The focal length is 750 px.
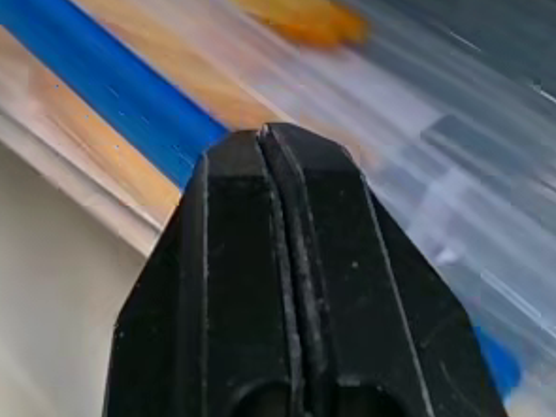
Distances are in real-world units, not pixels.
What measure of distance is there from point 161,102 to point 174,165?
0.038 ft

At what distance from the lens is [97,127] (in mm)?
157

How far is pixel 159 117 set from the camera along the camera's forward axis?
0.134 meters

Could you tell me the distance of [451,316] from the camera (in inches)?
2.64

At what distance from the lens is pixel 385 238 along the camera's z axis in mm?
73

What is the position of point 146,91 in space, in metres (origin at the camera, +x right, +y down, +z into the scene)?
(-0.024, -0.022, 0.135)

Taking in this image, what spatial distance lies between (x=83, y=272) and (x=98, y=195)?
0.142ft

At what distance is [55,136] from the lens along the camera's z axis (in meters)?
0.183

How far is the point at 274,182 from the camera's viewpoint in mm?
79

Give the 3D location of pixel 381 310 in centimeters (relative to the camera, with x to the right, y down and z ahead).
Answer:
(0.9, 0.8, 6.5)

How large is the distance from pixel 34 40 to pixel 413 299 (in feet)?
0.360

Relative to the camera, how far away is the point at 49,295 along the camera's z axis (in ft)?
0.679

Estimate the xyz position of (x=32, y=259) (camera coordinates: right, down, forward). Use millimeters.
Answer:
(-71, 15, 214)

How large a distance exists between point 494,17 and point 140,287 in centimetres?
27.7

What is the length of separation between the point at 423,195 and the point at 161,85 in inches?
2.13

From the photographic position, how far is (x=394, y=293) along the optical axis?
0.067 m

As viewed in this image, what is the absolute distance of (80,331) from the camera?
0.200 meters
